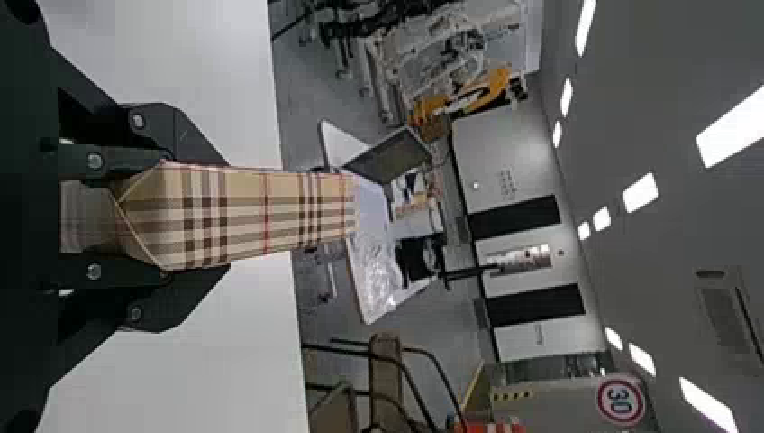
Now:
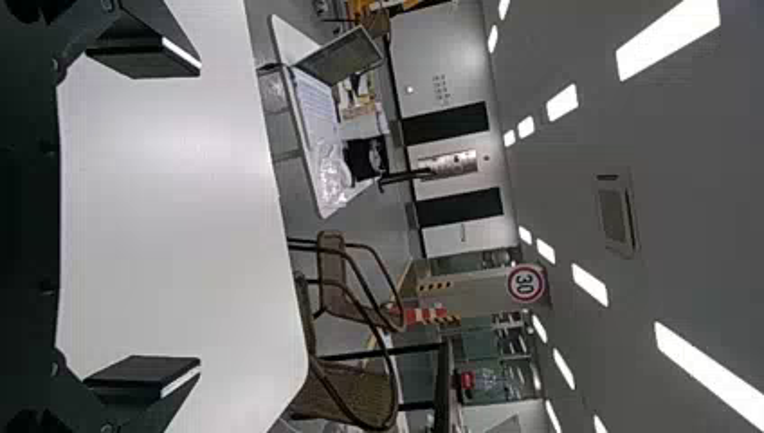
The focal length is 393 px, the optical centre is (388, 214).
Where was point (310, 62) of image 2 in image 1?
[359, 163]
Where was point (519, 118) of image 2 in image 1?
[593, 209]
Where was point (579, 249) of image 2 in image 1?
[688, 362]
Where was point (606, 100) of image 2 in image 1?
[691, 188]
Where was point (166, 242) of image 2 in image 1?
[124, 374]
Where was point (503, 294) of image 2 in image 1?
[594, 412]
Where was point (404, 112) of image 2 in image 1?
[470, 207]
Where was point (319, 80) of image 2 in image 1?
[369, 180]
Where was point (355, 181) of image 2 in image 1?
[408, 281]
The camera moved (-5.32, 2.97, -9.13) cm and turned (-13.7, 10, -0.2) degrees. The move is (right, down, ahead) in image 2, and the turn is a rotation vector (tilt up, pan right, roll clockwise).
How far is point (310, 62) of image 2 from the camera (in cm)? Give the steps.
In image 1: (359, 163)
Lens distortion: small
Corrected for the turn = (359, 163) rotated by (13.7, -10, 0.2) degrees = (284, 59)
Disparity in x = 284 - 310 = -26 px
Pixels from centre = 284 - 388 = -104 px
Depth = (focal length * move right - pixels from centre * move ahead) / disparity = (393 * (-5.32) - (-104) * (-9.13)) / (-26) = (-2090.76 - 949.52) / (-26) = -3040.28 / (-26) = 116.9 cm
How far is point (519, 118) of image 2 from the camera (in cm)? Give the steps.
In image 1: (593, 209)
Lens distortion: small
Corrected for the turn = (593, 209) rotated by (13.7, -10, 0.2) degrees = (517, 117)
Disparity in x = 517 - 519 = -2 px, too small to triangulate
Estimated depth: about 767.7 cm
